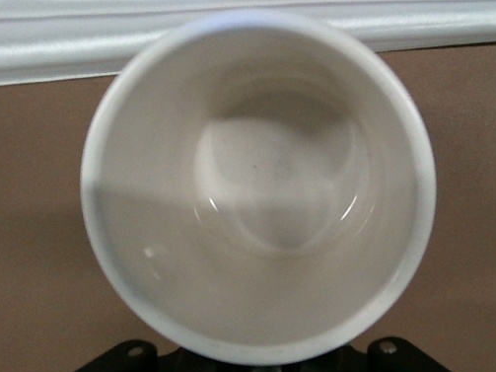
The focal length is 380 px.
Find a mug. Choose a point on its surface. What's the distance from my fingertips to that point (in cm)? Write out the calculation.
Where the fingertips would meet: pixel (273, 313), depth ≈ 16.4 cm
Mug: pixel (266, 192), depth ≈ 18.5 cm
Forward = object depth - fingertip depth = 18.5 - 16.4 = 2.1 cm
Right of the fingertips ≈ -0.4 cm
Down from the fingertips ≈ -5.1 cm
Straight-line distance = √(forward² + right² + down²) = √(2.1² + (-0.4)² + (-5.1)²) = 5.5 cm
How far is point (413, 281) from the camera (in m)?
0.183
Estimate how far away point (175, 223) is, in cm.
14.8
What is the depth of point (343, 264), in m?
0.151
